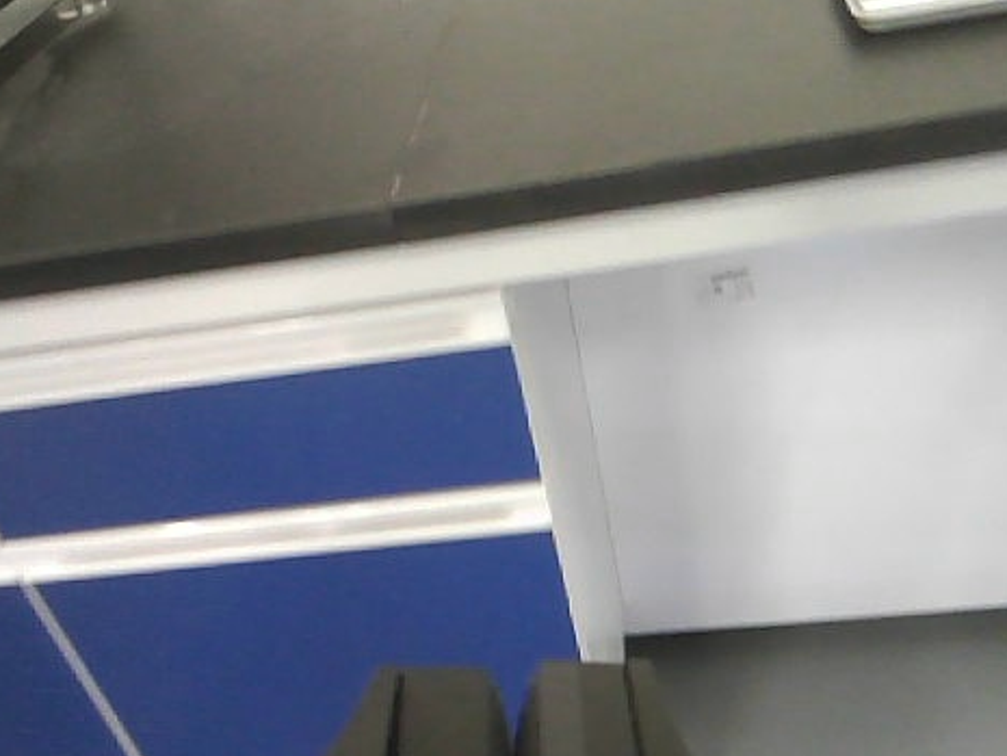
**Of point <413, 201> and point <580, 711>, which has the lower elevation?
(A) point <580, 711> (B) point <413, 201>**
B

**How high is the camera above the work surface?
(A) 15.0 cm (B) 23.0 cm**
B

